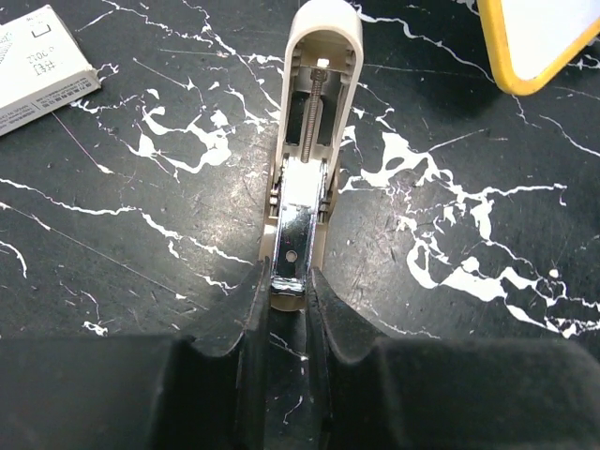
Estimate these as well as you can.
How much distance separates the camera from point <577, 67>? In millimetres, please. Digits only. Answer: 186
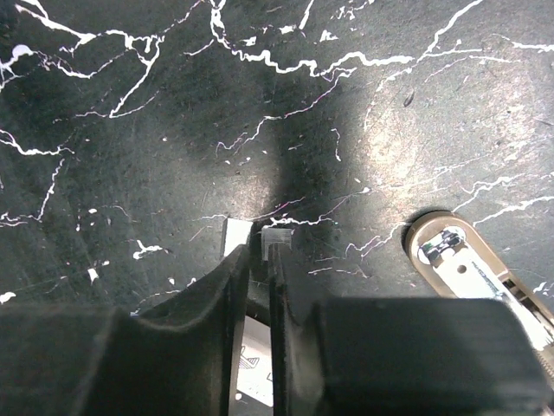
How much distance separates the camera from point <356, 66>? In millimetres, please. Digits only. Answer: 129
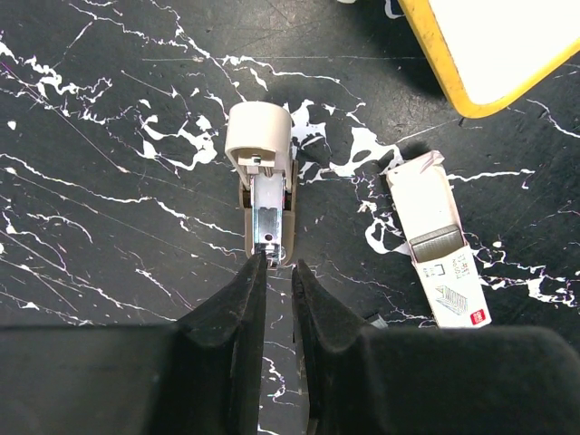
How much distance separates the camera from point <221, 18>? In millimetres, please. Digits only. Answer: 160
